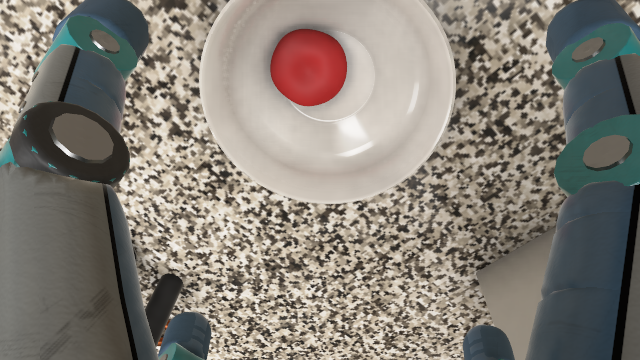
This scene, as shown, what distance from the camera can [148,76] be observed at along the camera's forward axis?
0.322 metres

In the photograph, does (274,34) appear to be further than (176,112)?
No

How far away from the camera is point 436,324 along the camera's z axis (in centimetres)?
45.0

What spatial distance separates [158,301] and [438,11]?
0.340 meters

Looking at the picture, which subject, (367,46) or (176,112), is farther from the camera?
(176,112)

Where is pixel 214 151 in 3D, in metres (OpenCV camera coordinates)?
(-0.086, -0.023, 0.354)

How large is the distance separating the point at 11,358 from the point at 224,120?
26.1 centimetres

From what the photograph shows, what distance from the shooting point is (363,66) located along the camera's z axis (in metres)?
0.303

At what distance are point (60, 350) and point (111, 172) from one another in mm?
26

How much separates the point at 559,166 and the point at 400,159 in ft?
0.798

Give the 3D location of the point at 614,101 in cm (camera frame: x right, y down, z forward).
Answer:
(4.4, -1.2, 6.5)

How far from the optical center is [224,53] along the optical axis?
27.7cm

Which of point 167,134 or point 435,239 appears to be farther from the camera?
point 435,239

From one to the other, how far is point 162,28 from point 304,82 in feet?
0.354

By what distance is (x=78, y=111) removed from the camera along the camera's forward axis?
64 mm

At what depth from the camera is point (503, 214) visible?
372 millimetres

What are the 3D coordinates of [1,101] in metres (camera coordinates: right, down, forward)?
(-0.250, -0.062, 0.340)

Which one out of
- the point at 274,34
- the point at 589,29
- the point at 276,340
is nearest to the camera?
the point at 589,29

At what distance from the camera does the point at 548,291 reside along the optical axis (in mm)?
54

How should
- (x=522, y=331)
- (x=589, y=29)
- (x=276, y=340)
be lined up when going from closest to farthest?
(x=589, y=29)
(x=522, y=331)
(x=276, y=340)

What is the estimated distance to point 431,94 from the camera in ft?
0.937

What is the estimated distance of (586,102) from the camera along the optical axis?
69mm

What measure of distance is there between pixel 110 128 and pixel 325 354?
0.468m
